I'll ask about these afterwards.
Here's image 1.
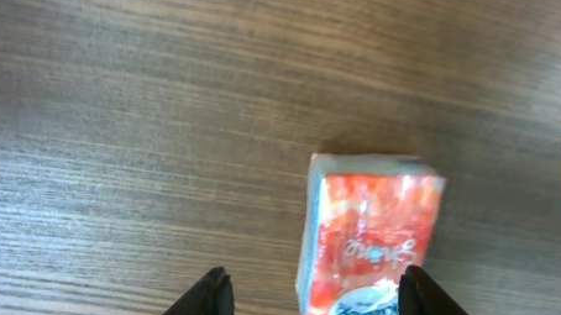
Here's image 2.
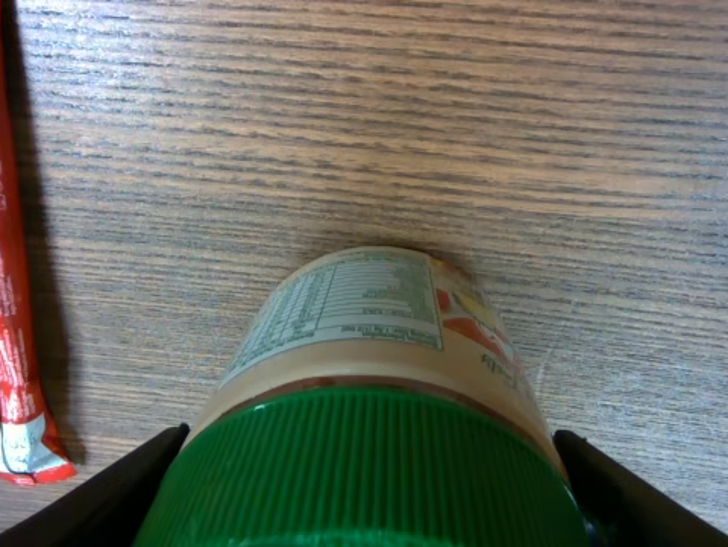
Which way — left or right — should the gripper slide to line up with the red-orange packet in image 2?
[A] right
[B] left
B
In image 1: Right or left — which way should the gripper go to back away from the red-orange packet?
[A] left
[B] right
A
